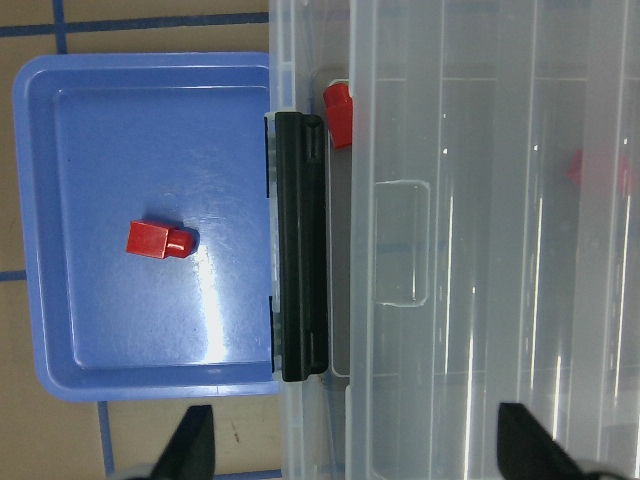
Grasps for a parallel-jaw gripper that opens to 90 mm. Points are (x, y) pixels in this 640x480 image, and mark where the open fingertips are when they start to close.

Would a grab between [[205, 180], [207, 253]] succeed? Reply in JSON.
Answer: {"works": false, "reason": "misses"}

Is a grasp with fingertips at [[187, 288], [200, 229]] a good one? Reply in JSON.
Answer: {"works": false, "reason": "slips"}

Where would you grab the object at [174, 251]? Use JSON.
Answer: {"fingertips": [[160, 265], [169, 213]]}

